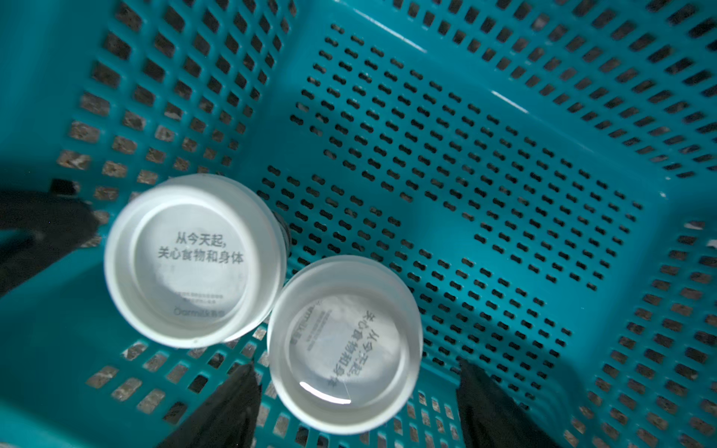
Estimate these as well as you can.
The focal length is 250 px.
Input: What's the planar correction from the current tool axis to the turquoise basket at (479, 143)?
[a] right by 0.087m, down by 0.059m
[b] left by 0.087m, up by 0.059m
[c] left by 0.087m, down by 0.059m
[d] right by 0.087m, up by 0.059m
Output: [d]
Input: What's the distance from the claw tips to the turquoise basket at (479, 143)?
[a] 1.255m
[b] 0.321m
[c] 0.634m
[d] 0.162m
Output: [d]
